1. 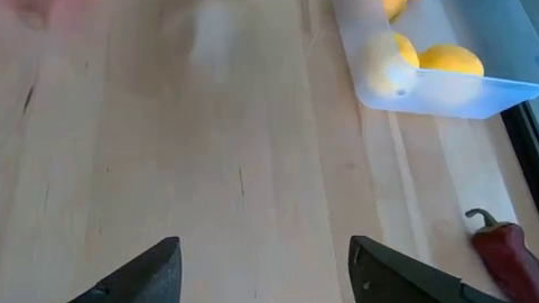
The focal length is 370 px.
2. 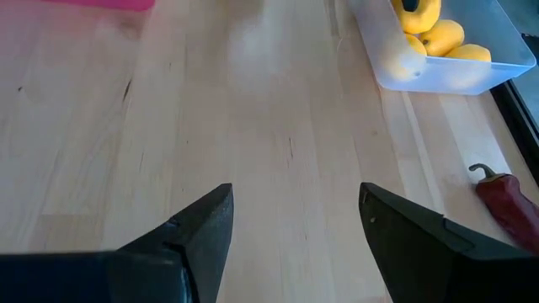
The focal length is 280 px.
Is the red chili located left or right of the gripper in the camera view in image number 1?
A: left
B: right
B
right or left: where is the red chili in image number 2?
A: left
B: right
B
